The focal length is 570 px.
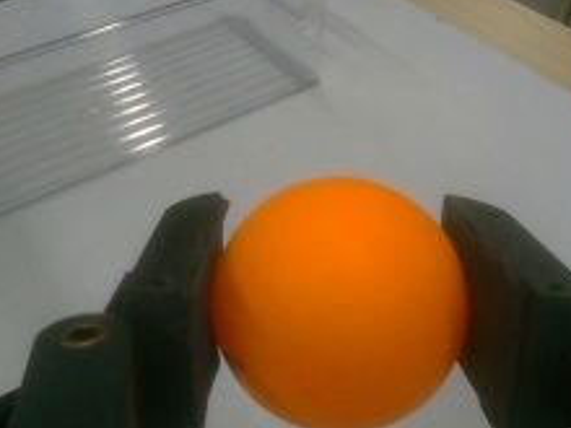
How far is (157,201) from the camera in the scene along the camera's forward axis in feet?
0.85

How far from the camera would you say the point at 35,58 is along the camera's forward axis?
21.5 centimetres

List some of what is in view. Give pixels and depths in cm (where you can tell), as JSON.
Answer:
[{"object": "orange ball", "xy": [341, 302], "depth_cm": 7.2}, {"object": "clear tray", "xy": [29, 84]}]

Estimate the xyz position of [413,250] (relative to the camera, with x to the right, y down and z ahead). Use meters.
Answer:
(0.018, 0.005, 0.078)

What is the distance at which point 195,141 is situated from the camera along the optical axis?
287 mm

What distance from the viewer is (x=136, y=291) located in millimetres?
70

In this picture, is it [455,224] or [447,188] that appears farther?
[447,188]

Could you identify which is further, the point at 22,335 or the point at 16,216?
the point at 16,216

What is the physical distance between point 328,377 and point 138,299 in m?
0.03

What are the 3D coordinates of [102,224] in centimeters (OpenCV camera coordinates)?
(-8.2, 0.4, 25.1)

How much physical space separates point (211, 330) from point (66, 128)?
0.795 feet

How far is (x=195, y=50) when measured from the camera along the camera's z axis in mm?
328

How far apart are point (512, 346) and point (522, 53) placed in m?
0.36

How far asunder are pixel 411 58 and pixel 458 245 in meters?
0.27

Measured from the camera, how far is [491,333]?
0.08m

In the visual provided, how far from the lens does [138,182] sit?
26.8 centimetres

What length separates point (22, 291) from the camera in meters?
0.23
